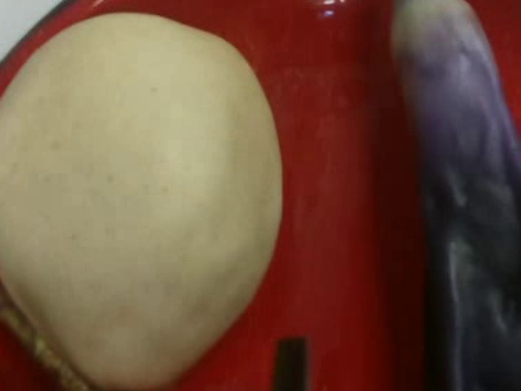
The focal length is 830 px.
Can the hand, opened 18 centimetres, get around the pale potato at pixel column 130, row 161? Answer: Yes
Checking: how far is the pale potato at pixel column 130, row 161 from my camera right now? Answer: 7.5 inches
